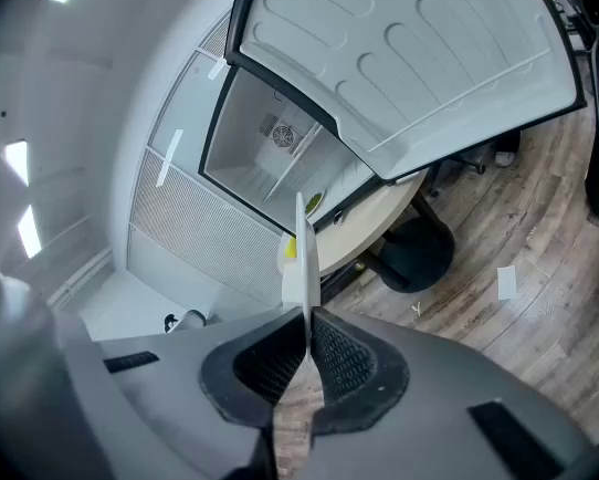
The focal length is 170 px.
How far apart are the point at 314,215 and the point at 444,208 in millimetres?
964

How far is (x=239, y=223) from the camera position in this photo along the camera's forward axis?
177.0cm

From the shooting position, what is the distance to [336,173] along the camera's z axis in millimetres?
611

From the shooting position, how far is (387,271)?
2.833 ft

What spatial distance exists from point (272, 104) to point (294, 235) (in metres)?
0.489

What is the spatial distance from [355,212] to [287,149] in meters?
0.364

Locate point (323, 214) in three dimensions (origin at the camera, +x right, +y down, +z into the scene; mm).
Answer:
(78, -86, 541)

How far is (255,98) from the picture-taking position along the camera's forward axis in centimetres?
42.9

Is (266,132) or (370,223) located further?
(266,132)

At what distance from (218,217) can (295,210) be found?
137.8 cm

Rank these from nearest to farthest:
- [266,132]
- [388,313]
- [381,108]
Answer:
[381,108]
[266,132]
[388,313]

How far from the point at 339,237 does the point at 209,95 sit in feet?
5.792

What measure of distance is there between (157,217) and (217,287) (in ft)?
4.024

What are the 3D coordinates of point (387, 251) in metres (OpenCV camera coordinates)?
(0.650, 0.093, 1.147)

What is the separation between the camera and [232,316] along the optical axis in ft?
8.484

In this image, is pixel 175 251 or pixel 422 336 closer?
pixel 422 336

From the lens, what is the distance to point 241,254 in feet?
6.459

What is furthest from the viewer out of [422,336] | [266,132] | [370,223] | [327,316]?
[266,132]

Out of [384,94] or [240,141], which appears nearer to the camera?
[384,94]

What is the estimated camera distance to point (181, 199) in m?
1.640

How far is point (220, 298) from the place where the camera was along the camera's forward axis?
7.762ft

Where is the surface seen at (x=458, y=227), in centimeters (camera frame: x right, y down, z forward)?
(93.9, -6.0, 75.4)

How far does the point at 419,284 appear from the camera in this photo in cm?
83.0
